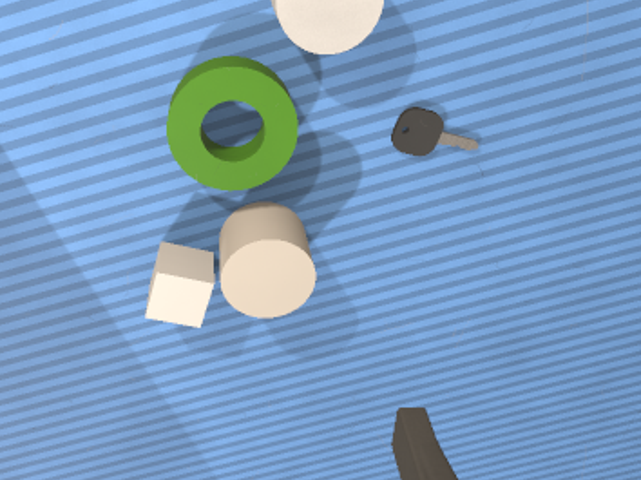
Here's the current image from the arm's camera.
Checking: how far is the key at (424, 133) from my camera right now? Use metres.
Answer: 0.327
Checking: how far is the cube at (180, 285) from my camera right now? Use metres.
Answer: 0.320
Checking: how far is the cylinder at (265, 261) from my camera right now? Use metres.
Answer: 0.310
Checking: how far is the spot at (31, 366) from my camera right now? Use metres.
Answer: 0.373
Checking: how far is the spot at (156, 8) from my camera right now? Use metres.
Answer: 0.274
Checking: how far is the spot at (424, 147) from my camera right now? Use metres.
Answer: 0.332
